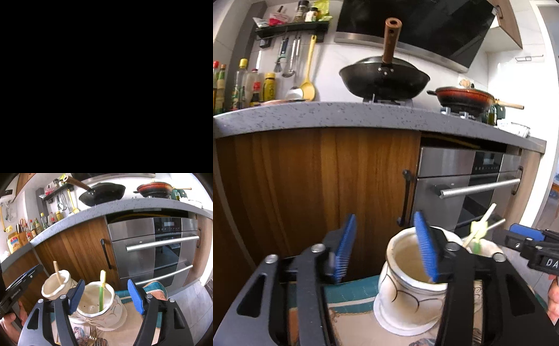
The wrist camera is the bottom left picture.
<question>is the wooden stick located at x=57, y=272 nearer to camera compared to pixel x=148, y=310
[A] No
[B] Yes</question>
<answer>A</answer>
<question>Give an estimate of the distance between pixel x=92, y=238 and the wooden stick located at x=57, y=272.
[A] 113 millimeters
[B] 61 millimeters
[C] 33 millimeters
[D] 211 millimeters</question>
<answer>D</answer>
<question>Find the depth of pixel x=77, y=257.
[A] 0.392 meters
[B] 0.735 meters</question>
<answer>A</answer>
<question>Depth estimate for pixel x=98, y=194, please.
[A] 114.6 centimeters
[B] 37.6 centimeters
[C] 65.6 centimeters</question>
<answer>B</answer>
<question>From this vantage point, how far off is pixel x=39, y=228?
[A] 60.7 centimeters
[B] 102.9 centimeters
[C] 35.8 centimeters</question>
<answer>A</answer>
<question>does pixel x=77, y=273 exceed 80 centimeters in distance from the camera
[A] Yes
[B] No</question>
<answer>B</answer>
